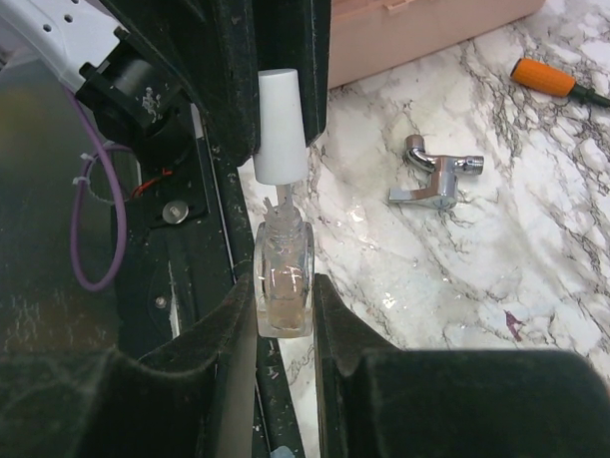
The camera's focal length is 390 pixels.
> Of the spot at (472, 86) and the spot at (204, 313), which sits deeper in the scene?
the spot at (472, 86)
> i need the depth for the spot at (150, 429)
4.8 cm
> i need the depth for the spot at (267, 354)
36.9 cm
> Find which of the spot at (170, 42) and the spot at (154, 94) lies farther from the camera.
the spot at (154, 94)
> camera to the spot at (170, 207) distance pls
44.1 cm
